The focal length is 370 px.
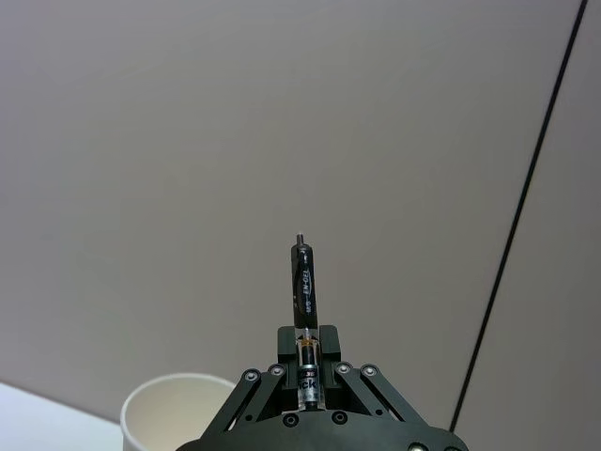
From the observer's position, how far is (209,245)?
1.091 ft

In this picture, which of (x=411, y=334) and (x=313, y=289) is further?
(x=411, y=334)

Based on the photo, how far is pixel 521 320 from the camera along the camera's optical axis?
283mm

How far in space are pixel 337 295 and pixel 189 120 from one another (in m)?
0.198

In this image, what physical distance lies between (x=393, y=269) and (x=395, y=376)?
0.093 metres

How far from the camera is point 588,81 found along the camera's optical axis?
25.2cm

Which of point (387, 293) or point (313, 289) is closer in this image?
point (313, 289)

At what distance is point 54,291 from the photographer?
0.375 m

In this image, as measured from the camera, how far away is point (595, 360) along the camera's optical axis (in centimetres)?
27.5

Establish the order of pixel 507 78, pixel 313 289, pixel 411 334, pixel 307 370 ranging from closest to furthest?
1. pixel 307 370
2. pixel 313 289
3. pixel 507 78
4. pixel 411 334

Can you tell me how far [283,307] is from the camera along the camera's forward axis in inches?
12.79

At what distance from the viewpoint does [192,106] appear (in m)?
0.320

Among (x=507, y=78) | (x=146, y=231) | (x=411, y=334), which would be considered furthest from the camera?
(x=146, y=231)

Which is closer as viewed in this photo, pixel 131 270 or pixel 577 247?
pixel 577 247

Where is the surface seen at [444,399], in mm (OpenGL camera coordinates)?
(122, -144, -304)

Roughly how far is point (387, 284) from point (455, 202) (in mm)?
84

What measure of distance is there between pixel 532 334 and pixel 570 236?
79mm

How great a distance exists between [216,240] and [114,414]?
0.721 ft

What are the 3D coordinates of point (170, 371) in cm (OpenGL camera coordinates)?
(-12.4, -14.2, -35.8)

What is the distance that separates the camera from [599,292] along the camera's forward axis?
26.8cm

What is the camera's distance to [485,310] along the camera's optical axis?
0.289 m

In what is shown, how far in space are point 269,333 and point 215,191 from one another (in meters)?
0.135

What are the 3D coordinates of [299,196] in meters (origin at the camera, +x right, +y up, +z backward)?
(0.001, 0.024, -0.310)
